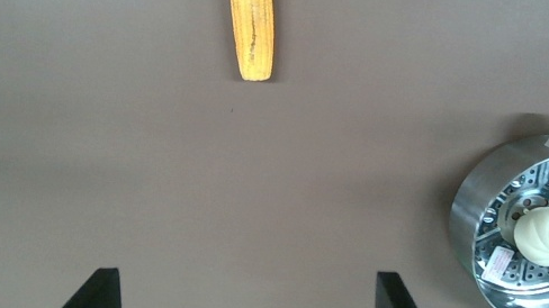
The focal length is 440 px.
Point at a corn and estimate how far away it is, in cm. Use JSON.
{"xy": [251, 11], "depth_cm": 48.6}
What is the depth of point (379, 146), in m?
0.567
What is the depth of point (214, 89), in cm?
54.9
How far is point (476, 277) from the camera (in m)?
0.522
